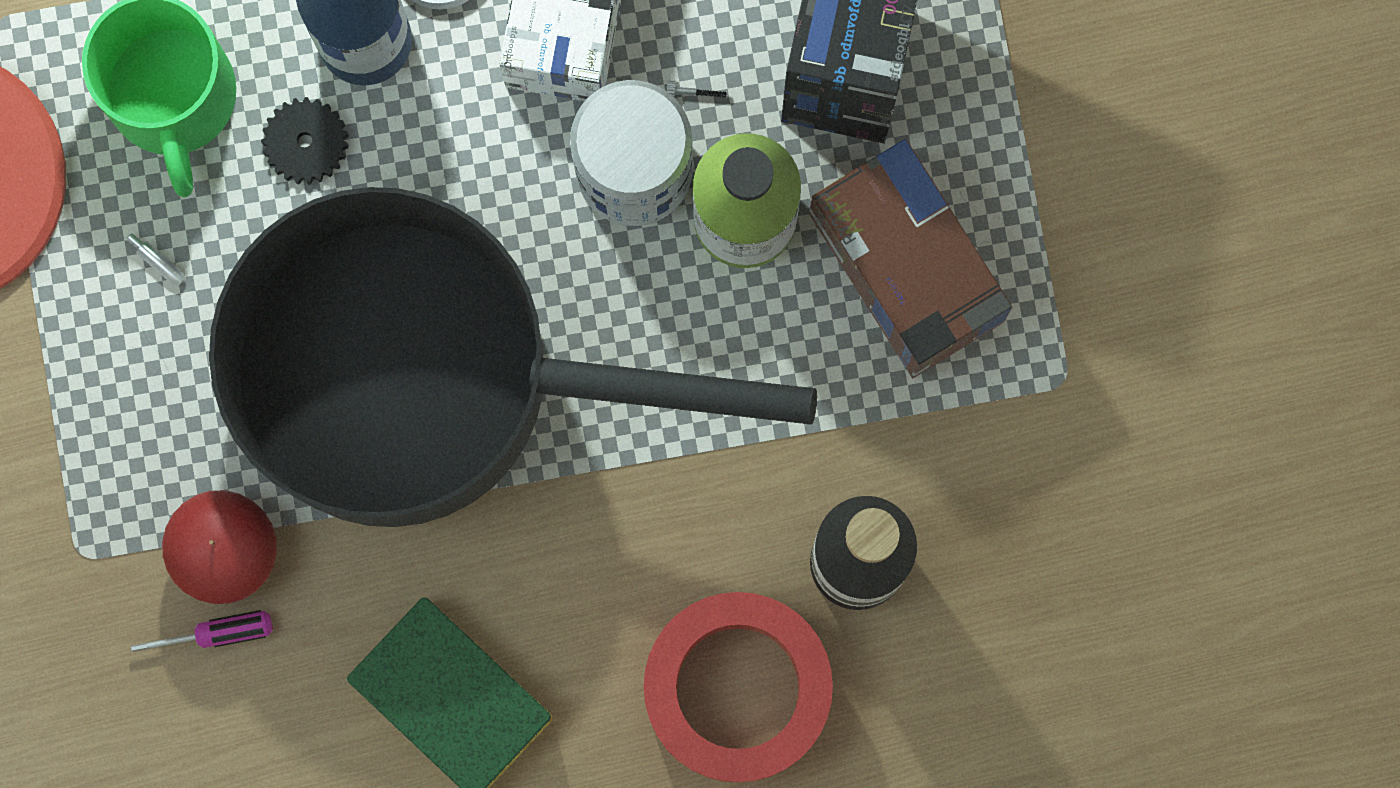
What's the depth of the sponge at pixel (x=449, y=697) in this frame (m)?
approx. 2.46 metres

What's the camera depth reading for the bottle at pixel (x=746, y=200) (m)?
approx. 2.36 metres

What distance separates the spot at (x=254, y=299) from the camera (m)?
approx. 2.50 metres

How far into the scene is the spot at (x=1277, y=603), counting from the camera (m)?
approx. 2.50 metres

Q: distance between the sponge at pixel (x=449, y=697) and the bottle at pixel (x=746, y=200) (m)?
approx. 0.36 metres

how far is the spot at (x=254, y=299) from the spot at (x=1277, y=603) in real life
Give it in m.
approx. 0.67 metres

Can you tell if the spot at (x=661, y=708) is more than 1 metre away from the camera? (yes/no)
yes

